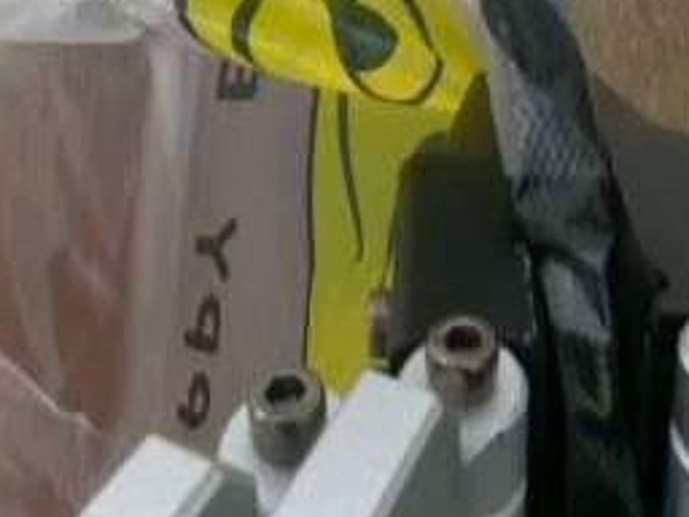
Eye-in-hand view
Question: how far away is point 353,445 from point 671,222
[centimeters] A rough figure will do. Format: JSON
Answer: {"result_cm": 4}

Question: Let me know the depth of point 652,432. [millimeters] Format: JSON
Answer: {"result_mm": 91}

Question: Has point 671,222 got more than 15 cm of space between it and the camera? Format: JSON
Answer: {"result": false}

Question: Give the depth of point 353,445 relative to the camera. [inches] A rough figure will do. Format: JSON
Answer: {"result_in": 3}

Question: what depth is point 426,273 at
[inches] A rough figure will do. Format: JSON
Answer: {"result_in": 4}

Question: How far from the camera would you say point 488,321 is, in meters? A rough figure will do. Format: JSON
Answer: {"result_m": 0.09}

